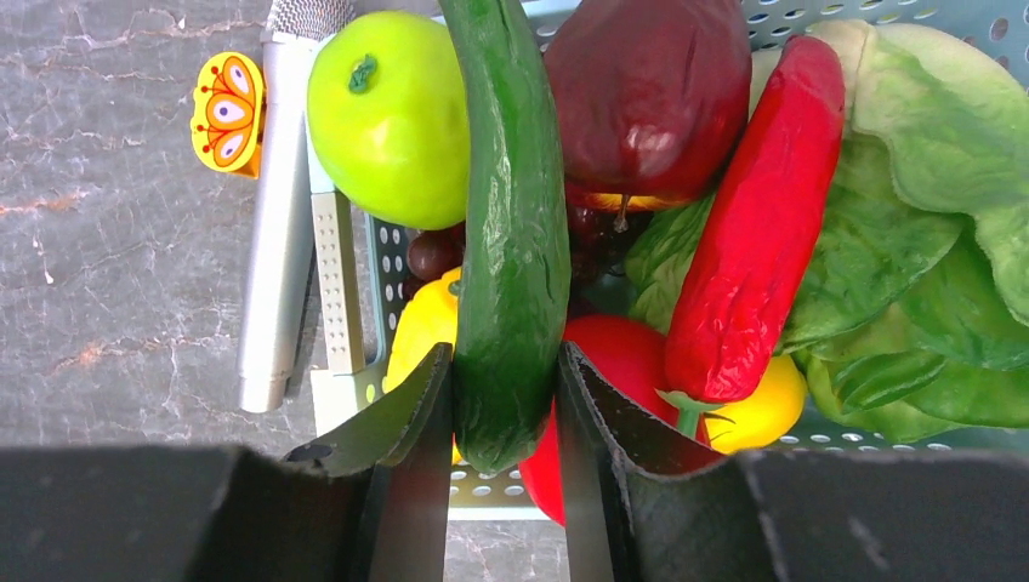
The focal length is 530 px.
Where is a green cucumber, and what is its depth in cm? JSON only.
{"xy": [510, 218], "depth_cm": 11.9}
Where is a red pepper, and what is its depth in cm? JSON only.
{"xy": [752, 232], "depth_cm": 14.8}
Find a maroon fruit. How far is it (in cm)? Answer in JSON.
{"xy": [657, 85], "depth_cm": 15.5}
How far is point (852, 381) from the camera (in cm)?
16.5
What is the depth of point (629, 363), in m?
0.17
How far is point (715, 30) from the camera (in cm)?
15.8
